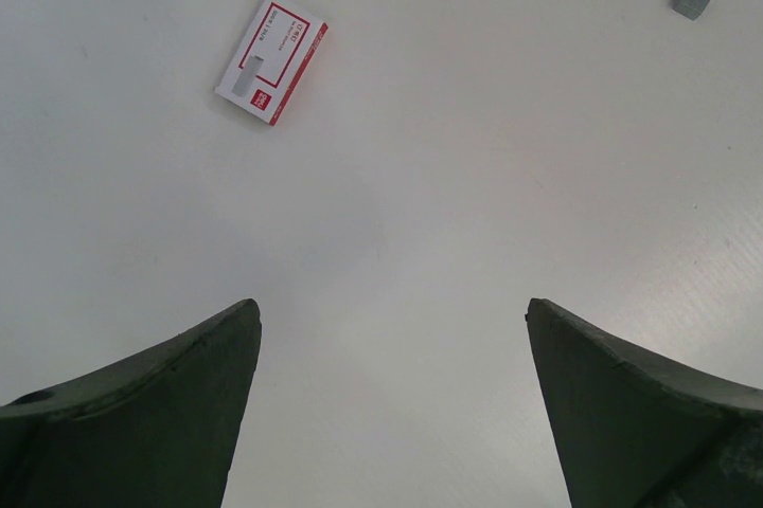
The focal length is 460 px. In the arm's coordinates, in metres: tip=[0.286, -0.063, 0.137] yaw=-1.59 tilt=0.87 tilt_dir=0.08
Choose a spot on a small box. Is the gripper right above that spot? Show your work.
Small box: pixel (285, 32)
Going straight down, the gripper lands at: (421, 283)
Gap right in the image ≈ -0.078 m
Gap up in the image ≈ 0.150 m
Image right, in the arm's axes = (cos(yaw), sin(yaw)) = (cos(-1.59), sin(-1.59)) = (-0.019, -1.000)
Image up, in the arm's axes = (-sin(yaw), cos(yaw)) = (1.000, -0.019)
Move = gap right × image right + gap up × image up = -0.078 × (-0.019, -1.000) + 0.150 × (1.000, -0.019) = (0.151, 0.075) m
New position = tip + move = (0.286, -0.063) + (0.151, 0.075) = (0.437, 0.012) m
Length of the move = √(0.151² + 0.075²) = 0.169 m
Lined up (within 0.02 m)? 0.169 ≥ 0.02, so no
